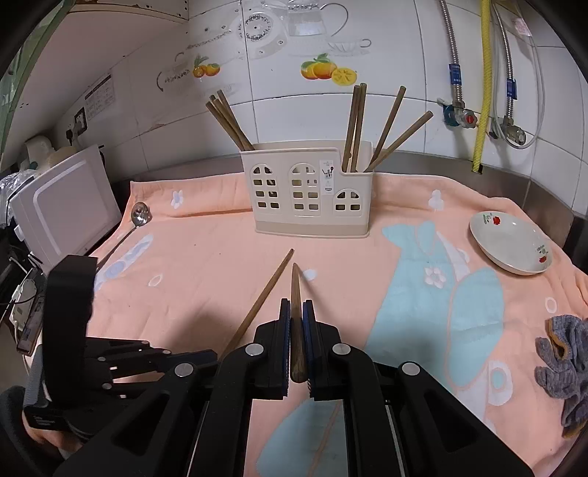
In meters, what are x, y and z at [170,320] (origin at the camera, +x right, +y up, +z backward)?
(-0.151, -0.087, -0.239)

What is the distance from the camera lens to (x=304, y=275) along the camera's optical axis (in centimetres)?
29.1

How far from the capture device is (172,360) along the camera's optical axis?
6.10 inches

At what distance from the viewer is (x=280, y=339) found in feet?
0.274

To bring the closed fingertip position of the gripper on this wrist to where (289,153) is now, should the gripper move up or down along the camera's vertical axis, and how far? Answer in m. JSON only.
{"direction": "up", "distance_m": 0.164}

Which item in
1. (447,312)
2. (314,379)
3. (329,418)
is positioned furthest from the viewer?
(447,312)

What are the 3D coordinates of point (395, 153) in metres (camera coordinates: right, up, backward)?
(0.186, 0.175, -0.356)

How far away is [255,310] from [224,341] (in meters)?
0.051

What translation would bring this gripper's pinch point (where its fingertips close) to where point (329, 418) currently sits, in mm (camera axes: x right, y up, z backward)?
(28, -101, -16)

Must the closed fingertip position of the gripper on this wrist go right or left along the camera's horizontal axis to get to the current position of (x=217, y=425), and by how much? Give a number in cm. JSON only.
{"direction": "left", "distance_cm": 2.0}

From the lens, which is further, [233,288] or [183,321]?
[233,288]

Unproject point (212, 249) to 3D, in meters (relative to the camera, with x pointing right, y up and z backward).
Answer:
(-0.133, 0.000, -0.356)

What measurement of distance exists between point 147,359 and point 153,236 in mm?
351

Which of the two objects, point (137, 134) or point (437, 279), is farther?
point (137, 134)

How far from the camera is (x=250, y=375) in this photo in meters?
0.065

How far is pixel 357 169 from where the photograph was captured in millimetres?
323

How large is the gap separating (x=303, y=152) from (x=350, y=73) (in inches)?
7.96

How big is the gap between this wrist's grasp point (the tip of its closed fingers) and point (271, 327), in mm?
37

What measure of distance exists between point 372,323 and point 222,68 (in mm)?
497

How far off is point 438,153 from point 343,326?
0.376 meters

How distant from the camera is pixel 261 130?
15.63 inches

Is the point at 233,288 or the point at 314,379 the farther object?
the point at 233,288

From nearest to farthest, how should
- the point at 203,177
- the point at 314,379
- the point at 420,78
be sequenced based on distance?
the point at 314,379 → the point at 420,78 → the point at 203,177

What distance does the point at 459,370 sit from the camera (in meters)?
0.150

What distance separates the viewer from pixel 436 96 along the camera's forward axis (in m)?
0.281

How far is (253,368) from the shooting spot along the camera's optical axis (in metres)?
0.069

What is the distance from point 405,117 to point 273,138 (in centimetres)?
25.7
